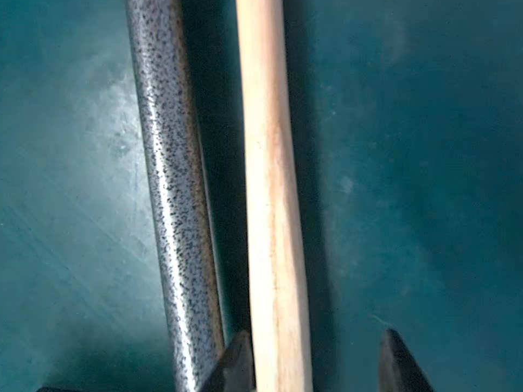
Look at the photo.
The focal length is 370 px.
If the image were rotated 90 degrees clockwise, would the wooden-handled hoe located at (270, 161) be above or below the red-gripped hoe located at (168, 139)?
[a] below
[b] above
[a]

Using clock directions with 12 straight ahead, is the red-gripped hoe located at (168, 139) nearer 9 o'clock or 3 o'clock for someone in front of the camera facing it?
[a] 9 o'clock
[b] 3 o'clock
[b]

